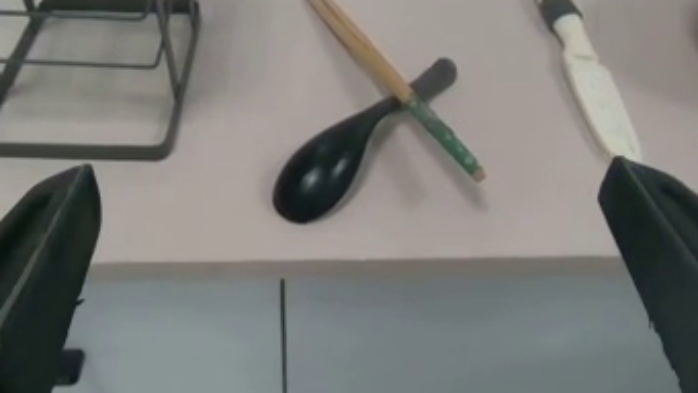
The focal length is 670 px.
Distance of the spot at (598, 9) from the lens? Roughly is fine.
Its depth is about 541 mm.

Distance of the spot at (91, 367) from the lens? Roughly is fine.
Its depth is about 458 mm.

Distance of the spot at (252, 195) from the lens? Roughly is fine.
Its depth is about 375 mm.

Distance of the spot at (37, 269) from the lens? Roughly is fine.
Its depth is about 94 mm.

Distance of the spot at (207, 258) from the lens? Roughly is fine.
Its depth is about 343 mm.

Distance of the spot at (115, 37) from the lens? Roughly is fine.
Its depth is about 459 mm.

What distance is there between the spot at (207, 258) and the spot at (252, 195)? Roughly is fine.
About 49 mm.

